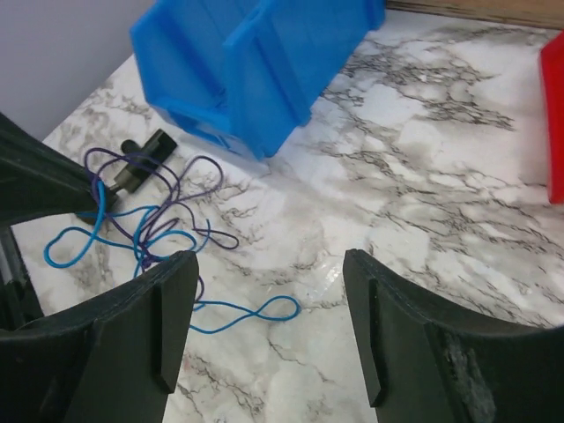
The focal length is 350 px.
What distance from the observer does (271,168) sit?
0.32 meters

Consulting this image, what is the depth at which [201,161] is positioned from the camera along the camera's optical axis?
36.2 cm

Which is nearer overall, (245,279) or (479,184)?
(479,184)

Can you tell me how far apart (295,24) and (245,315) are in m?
0.23

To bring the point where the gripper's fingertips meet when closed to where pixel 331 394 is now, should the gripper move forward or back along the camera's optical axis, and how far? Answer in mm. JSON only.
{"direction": "forward", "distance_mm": 61}

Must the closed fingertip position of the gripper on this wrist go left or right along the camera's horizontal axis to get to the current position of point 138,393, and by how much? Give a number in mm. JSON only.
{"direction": "left", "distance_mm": 32}

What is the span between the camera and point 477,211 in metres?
0.23

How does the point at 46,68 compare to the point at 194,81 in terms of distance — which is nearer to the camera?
the point at 194,81

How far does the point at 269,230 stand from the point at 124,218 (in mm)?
176

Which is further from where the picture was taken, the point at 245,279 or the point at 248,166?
the point at 248,166

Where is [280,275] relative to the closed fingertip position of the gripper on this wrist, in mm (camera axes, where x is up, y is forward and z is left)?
(-27, 113, -3)

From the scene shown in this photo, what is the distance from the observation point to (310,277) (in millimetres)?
253

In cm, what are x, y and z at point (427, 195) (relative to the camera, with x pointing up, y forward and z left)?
(1.3, 24.8, -10.3)

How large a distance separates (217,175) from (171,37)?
14.4cm

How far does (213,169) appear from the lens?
348 mm

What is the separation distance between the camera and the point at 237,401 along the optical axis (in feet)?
0.75

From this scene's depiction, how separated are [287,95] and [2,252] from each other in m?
0.40

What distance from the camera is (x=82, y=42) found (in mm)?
557

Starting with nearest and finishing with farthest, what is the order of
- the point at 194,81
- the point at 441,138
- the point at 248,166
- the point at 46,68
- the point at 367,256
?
the point at 367,256 < the point at 441,138 < the point at 248,166 < the point at 194,81 < the point at 46,68

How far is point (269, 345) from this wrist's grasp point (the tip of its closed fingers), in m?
0.12

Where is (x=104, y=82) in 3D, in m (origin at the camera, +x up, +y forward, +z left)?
(0.209, 0.547, 0.288)

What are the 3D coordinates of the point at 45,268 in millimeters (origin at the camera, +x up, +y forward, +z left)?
(-61, 377, 264)

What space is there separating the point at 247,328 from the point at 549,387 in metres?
0.23

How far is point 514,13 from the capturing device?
285 mm

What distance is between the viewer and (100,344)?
7.1cm

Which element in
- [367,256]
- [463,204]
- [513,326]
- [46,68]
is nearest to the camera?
[513,326]

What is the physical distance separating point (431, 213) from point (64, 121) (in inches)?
21.80
